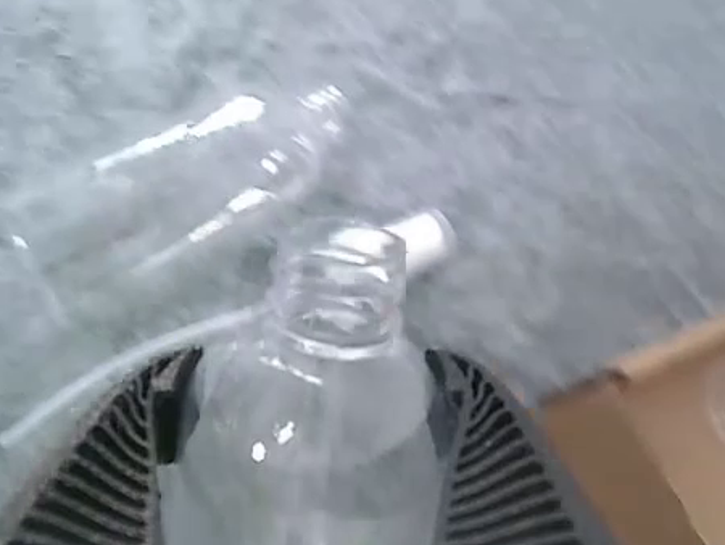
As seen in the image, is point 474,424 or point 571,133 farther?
point 571,133

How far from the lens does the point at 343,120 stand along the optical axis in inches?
10.94

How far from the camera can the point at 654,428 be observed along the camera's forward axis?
256 mm

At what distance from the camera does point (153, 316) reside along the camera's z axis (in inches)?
9.29

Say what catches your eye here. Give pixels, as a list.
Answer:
- clear bottle (316, 495)

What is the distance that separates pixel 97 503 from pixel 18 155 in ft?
0.646

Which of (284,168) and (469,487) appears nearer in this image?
(469,487)

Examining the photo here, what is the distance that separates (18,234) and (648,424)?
221 mm

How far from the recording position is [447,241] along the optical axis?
26.6 cm

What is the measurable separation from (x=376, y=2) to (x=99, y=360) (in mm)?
183

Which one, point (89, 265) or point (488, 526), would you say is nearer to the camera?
point (488, 526)

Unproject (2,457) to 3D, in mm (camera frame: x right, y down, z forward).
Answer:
(-105, 54, 211)

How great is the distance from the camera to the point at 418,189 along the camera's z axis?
0.272 meters

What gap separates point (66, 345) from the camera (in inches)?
8.97

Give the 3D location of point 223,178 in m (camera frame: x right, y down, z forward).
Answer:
(-0.050, -0.034, 0.259)

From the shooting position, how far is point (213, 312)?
0.239 meters

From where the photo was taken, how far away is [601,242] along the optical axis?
0.278 m

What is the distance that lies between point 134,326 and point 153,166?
0.197 feet
